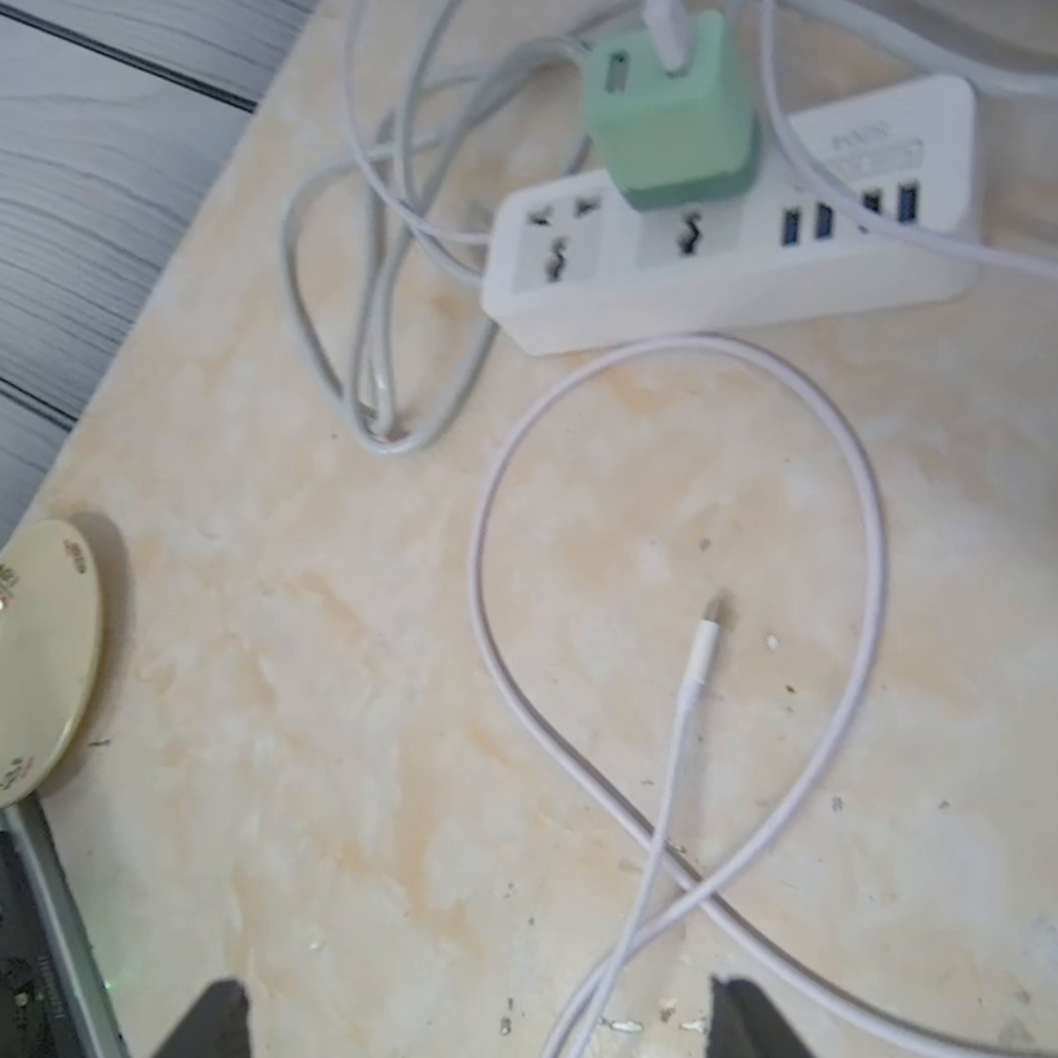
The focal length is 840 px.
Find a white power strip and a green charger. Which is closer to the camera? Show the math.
White power strip: at (602, 272), depth ~ 28.0 cm
Green charger: at (668, 126), depth ~ 23.2 cm
Compare the depths: 23.2 < 28.0
Closer to the camera: green charger
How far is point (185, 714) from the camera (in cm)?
39.7
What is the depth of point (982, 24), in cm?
25.6
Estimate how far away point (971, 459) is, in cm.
23.0
